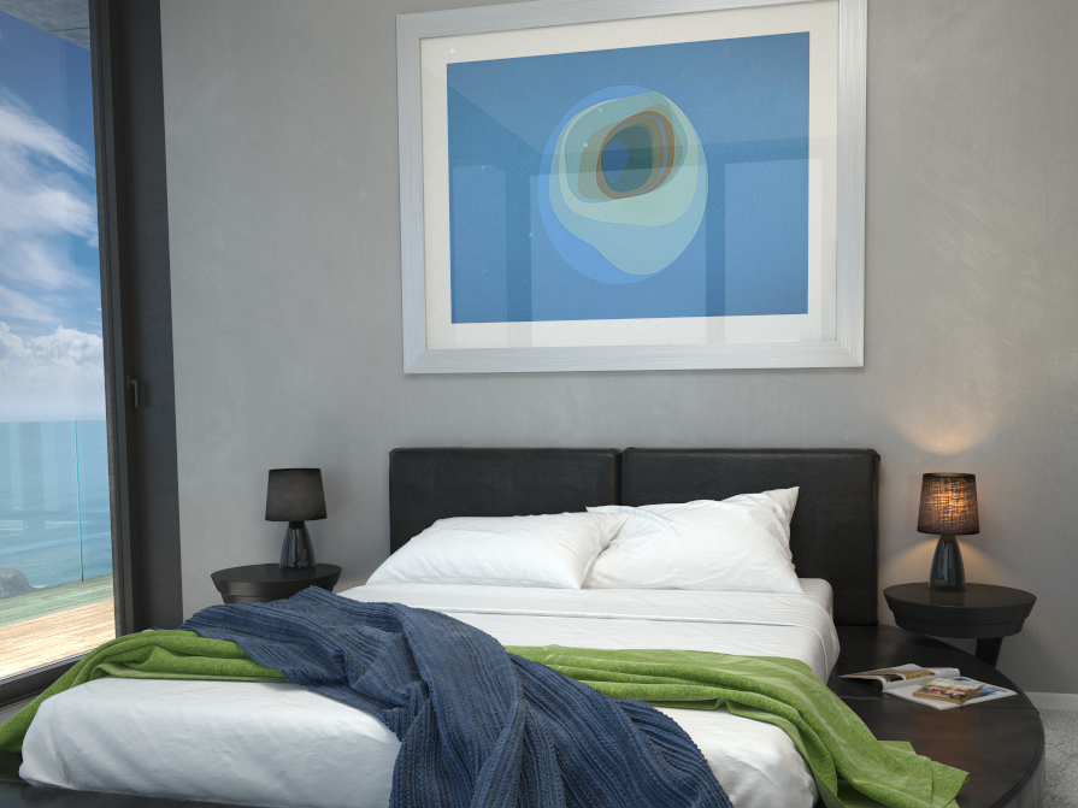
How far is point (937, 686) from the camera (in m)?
3.023
